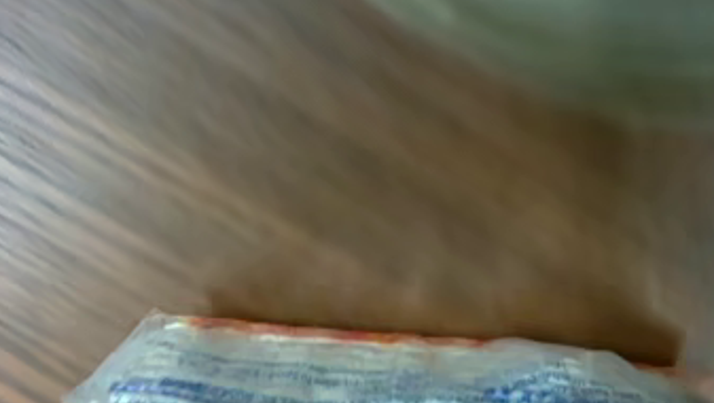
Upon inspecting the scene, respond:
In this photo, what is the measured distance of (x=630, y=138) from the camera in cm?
7.7

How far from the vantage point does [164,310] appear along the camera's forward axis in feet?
0.321

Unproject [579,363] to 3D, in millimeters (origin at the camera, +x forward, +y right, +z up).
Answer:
(79, 27, -19)

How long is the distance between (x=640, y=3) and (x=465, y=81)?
20 mm

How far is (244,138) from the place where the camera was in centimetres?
8.7

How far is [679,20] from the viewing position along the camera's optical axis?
7.2 centimetres

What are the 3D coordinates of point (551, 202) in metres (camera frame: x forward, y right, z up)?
(0.081, 0.023, 0.000)

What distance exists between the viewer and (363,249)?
8.8 centimetres

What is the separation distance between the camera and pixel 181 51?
8.6 cm

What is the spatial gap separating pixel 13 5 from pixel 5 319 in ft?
0.149

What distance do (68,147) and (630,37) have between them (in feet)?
0.231

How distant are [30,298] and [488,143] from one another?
0.069 meters

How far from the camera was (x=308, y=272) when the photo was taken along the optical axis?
0.299 feet

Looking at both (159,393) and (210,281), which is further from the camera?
(210,281)

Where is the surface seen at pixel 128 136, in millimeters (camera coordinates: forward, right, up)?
(91, -29, 8)

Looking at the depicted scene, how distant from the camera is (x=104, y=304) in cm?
10.0

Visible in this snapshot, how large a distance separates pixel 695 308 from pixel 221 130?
63mm

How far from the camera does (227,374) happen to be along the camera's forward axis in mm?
77

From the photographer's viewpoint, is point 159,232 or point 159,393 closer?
point 159,393

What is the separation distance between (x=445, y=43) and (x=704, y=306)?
0.045 metres
